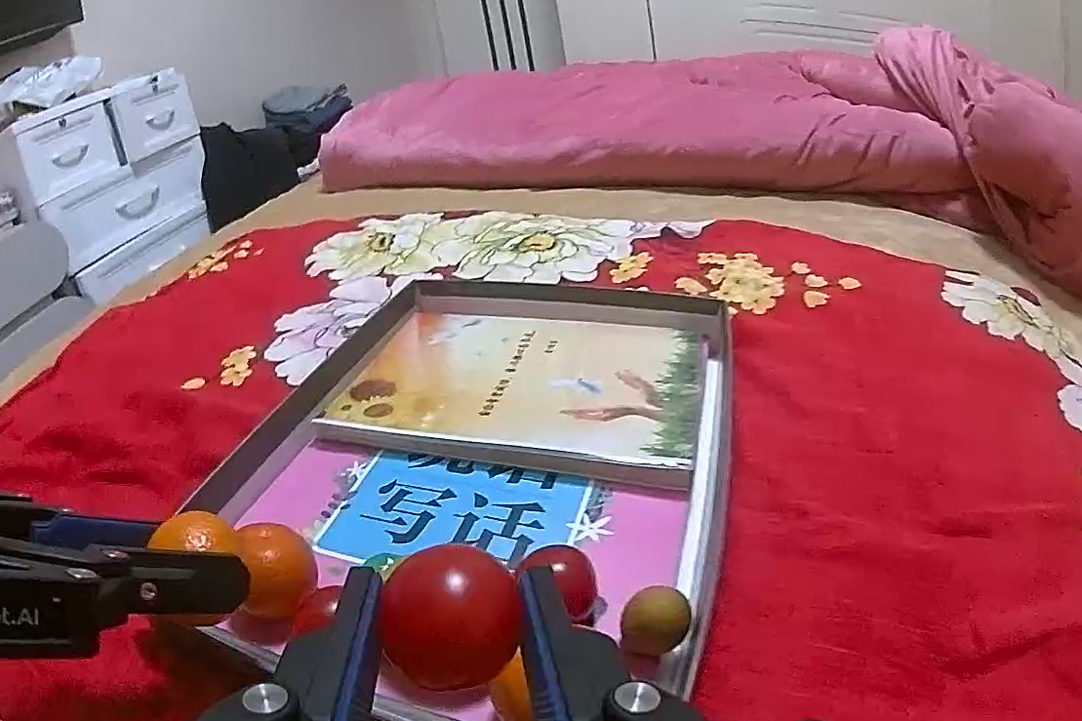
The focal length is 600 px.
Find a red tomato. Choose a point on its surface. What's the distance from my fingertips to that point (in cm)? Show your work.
Where the fingertips would meet: pixel (459, 594), depth ≈ 12.9 cm
Red tomato: pixel (449, 625), depth ≈ 10.3 cm
Forward = object depth - fingertip depth = 10.3 - 12.9 = -2.6 cm
Right of the fingertips ≈ -0.2 cm
Down from the fingertips ≈ -0.1 cm
Straight-line distance = √(forward² + right² + down²) = √((-2.6)² + (-0.2)² + (-0.1)²) = 2.6 cm
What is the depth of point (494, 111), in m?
0.755
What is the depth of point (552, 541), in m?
0.251
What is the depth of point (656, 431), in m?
0.282
